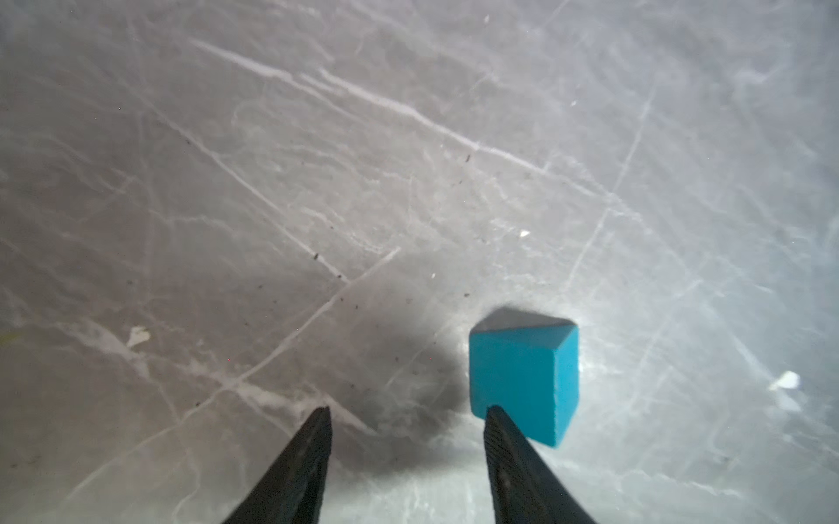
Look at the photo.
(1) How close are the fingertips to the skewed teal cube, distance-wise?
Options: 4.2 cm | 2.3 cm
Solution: 4.2 cm
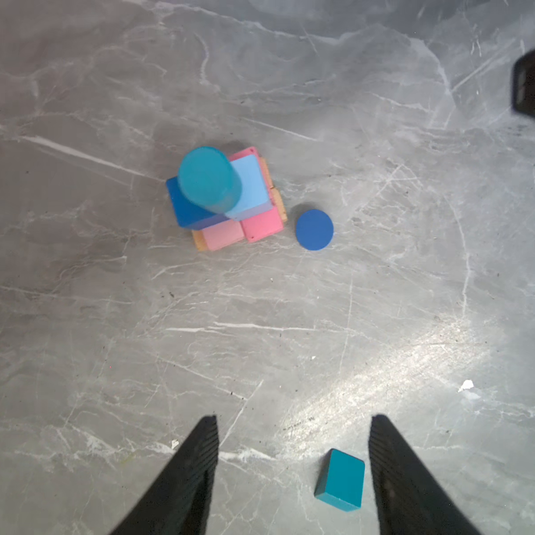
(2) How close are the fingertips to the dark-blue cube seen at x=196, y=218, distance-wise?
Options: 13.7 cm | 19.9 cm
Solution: 13.7 cm
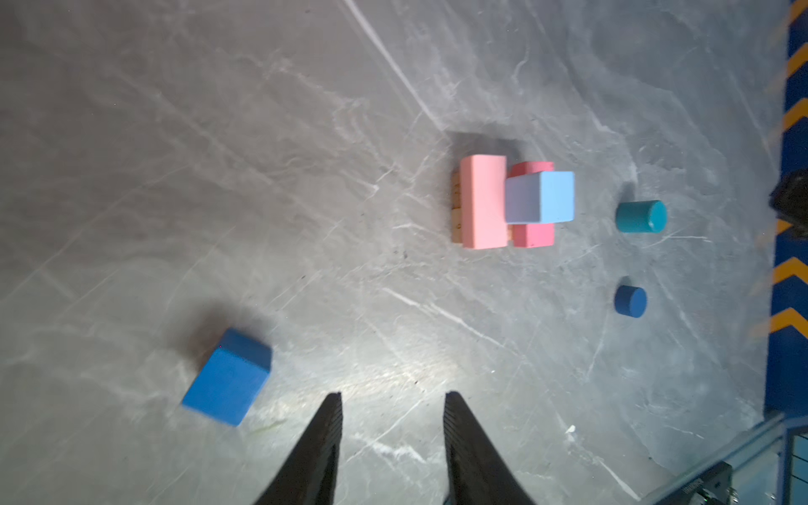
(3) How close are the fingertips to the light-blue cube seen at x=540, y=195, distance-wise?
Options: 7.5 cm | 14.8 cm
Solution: 14.8 cm
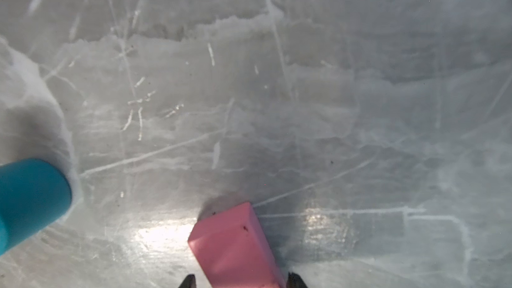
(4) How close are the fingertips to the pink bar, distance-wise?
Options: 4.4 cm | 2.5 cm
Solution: 2.5 cm
